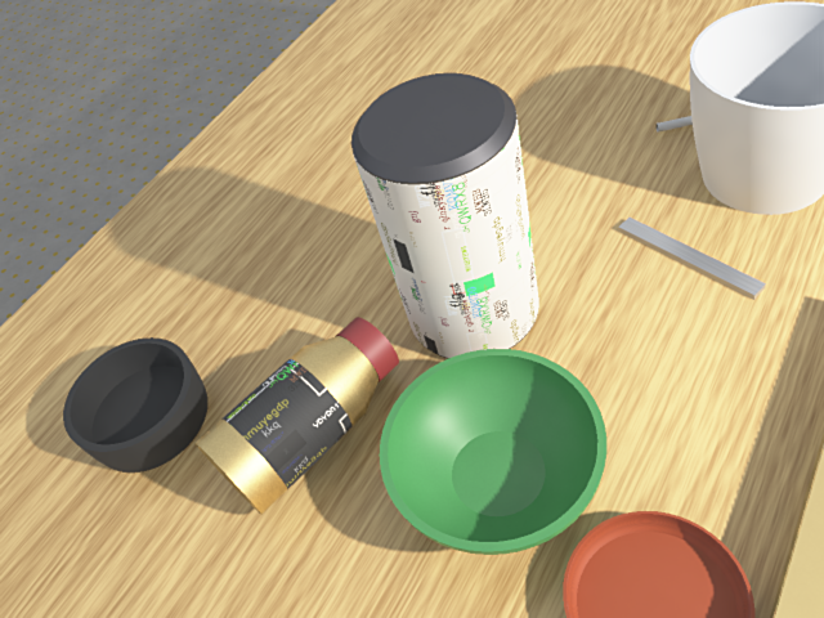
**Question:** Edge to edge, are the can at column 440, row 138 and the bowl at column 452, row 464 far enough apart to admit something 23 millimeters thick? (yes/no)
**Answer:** no

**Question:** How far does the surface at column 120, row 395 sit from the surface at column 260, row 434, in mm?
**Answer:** 116 millimeters

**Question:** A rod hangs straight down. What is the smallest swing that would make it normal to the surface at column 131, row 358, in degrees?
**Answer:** 88 deg

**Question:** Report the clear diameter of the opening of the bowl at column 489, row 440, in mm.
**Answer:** 84 millimeters

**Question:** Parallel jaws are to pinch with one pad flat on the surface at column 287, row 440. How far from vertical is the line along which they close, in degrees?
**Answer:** 52 deg

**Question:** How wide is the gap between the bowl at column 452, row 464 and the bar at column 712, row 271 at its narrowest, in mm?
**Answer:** 104 millimeters

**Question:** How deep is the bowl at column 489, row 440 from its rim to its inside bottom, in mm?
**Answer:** 27 millimeters

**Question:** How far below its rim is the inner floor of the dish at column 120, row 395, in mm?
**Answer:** 19 millimeters

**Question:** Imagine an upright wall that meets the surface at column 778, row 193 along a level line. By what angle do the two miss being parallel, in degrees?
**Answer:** 12 deg

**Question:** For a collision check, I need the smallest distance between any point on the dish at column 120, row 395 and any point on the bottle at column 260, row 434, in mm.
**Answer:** 24 millimeters

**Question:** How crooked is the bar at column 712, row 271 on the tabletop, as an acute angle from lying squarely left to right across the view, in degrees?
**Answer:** 47 deg

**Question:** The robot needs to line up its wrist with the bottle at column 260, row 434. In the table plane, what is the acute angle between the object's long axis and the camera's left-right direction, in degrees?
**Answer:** 45 deg

